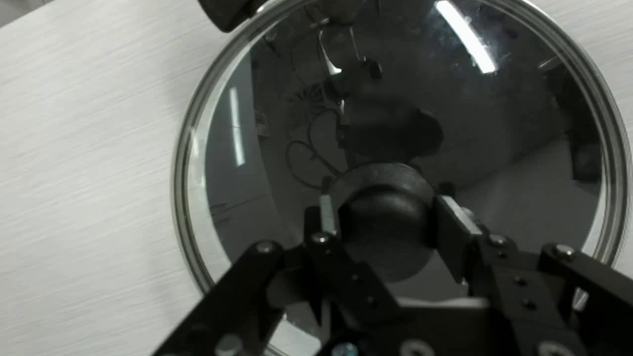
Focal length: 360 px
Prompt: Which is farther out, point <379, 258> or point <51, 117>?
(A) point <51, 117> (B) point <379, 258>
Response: A

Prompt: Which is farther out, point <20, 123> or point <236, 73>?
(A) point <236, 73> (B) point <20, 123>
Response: B

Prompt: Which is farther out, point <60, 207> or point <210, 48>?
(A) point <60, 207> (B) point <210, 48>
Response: A

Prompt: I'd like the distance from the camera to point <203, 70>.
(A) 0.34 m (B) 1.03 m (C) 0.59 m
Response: A

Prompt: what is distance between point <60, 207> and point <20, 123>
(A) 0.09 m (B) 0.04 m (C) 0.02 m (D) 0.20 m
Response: A

